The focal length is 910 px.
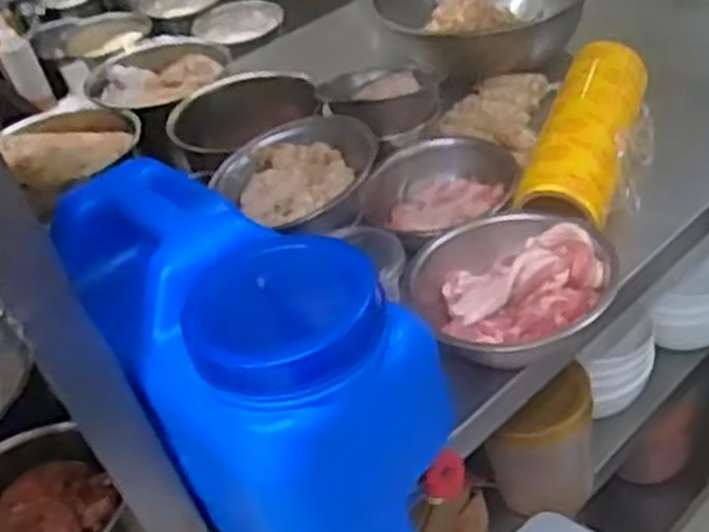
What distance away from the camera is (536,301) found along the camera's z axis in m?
0.818

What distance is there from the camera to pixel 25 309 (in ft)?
1.854

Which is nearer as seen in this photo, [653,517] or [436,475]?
[436,475]

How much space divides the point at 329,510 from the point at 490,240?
36.8 cm

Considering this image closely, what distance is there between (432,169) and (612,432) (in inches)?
16.67

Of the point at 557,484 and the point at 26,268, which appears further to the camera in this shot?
the point at 557,484

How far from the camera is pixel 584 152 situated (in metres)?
0.934

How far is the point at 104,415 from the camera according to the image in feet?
2.095

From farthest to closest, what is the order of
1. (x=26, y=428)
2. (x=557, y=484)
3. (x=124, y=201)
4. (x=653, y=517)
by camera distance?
(x=653, y=517) > (x=557, y=484) > (x=26, y=428) > (x=124, y=201)

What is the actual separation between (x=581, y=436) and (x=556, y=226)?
309 millimetres

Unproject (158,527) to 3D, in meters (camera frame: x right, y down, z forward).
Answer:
(-0.144, 0.199, 0.724)

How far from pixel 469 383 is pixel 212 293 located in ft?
1.138

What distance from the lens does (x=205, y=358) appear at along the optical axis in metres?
0.579

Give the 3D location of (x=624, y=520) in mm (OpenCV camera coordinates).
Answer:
(473, 450, 1532)

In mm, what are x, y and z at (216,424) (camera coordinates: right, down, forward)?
(-83, 99, 593)

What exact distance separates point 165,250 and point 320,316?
0.120m

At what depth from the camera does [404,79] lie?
3.456ft

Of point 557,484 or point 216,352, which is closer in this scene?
point 216,352

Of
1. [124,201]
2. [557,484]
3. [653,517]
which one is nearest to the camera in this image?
[124,201]

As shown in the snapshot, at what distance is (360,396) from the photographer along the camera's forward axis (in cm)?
57.1

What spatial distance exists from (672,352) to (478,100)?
16.70 inches

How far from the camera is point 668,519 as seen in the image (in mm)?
1506

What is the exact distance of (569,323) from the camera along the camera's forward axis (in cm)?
80.7
